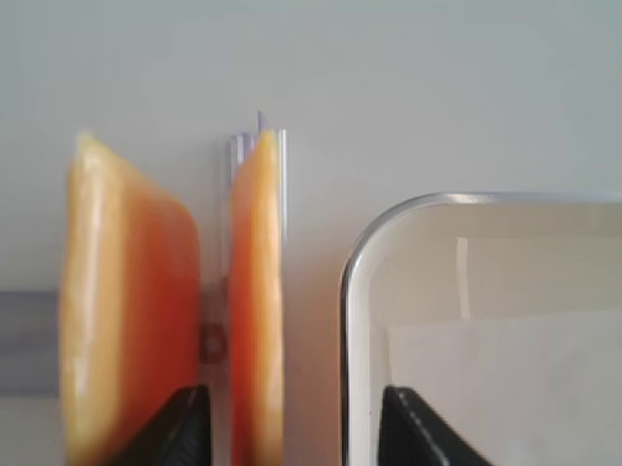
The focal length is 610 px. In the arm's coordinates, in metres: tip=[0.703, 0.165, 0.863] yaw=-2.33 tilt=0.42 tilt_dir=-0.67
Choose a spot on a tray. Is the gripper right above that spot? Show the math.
Tray: at (353, 372)
Spot straight below the gripper: (295, 411)
Error right in the image ≈ 0.017 m
Error up in the image ≈ 0.000 m
Image right, in the arm's axes = (cos(yaw), sin(yaw)) = (cos(-2.33), sin(-2.33)) = (-0.688, -0.725)
Image up, in the arm's axes = (-sin(yaw), cos(yaw)) = (0.725, -0.688)
Move = error right × image right + error up × image up = 0.017 × (-0.688, -0.725) + 0.000 × (0.725, -0.688) = (-0.012, -0.012) m
New position = tip + move = (0.703, 0.165) + (-0.012, -0.012) = (0.691, 0.153) m
Length of the move = √((-0.012)² + (-0.012)²) = 0.017 m
Lined up (within 0.02 m)? 0.017 < 0.02, so yes
